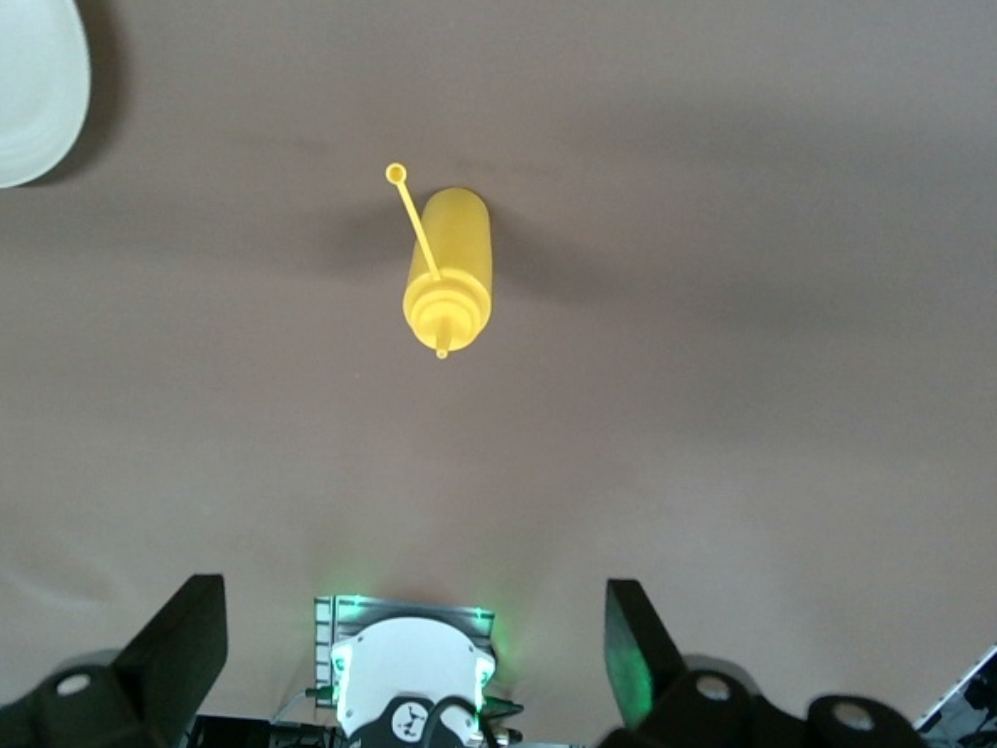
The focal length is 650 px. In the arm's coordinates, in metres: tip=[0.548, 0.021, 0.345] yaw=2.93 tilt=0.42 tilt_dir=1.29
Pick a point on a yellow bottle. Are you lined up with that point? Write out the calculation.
Yellow bottle: at (450, 279)
Going straight down, the gripper lands at: (450, 265)
Offset right in the picture ≈ 0.001 m
Offset up in the picture ≈ -0.004 m
Picture right, in the arm's axes = (cos(yaw), sin(yaw)) = (cos(2.93), sin(2.93)) = (-0.978, 0.210)
Picture up, in the arm's axes = (-sin(yaw), cos(yaw)) = (-0.210, -0.978)
Move = offset right × picture right + offset up × picture up = 0.001 × (-0.978, 0.210) + (-0.004) × (-0.210, -0.978) = (0.000, 0.004) m
New position = tip + move = (0.548, 0.021) + (0.000, 0.004) = (0.548, 0.025) m
Length of the move = √(0.000² + 0.004²) = 0.004 m
Lined up (within 0.02 m)? 0.004 < 0.02, so yes
